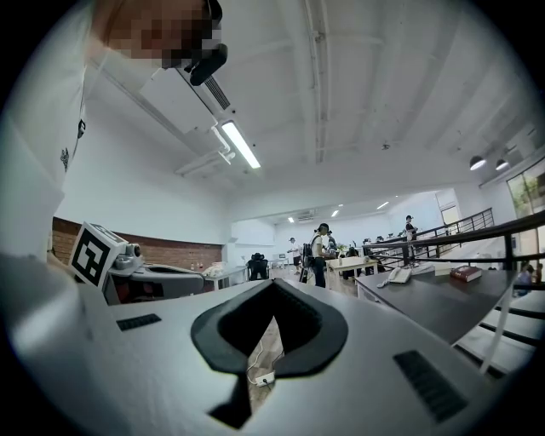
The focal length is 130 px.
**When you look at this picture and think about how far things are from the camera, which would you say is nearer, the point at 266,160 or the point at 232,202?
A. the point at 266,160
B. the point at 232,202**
A

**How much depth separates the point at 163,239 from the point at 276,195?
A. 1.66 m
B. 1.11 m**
A

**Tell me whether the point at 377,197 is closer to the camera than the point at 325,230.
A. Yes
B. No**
B

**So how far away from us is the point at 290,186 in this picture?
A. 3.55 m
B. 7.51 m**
A

